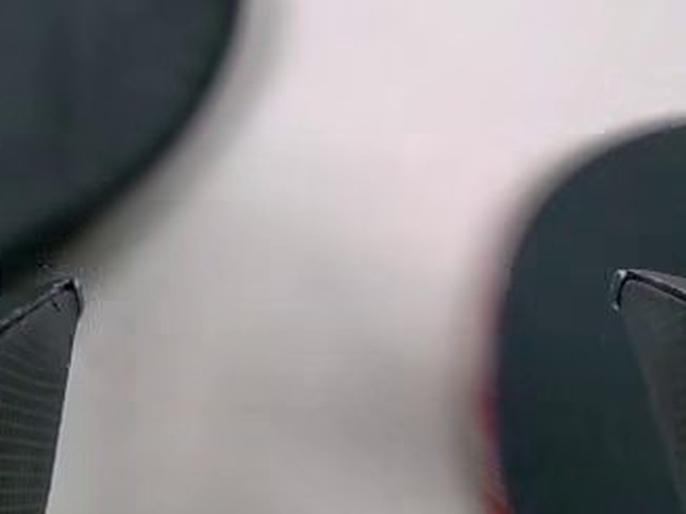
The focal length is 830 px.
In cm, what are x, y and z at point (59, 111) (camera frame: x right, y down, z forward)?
(-7.7, -4.0, 21.8)

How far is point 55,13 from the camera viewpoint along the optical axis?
0.237 m

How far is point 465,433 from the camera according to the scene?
18.0 cm

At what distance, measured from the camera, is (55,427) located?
9.5 centimetres

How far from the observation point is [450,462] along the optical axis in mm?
176

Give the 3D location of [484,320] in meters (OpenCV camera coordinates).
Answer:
(0.032, 0.015, 0.196)

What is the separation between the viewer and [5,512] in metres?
0.075

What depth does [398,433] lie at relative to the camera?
179 mm

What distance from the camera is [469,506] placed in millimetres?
172

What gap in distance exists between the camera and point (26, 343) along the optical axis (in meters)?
0.082

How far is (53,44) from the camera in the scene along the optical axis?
23.1 cm
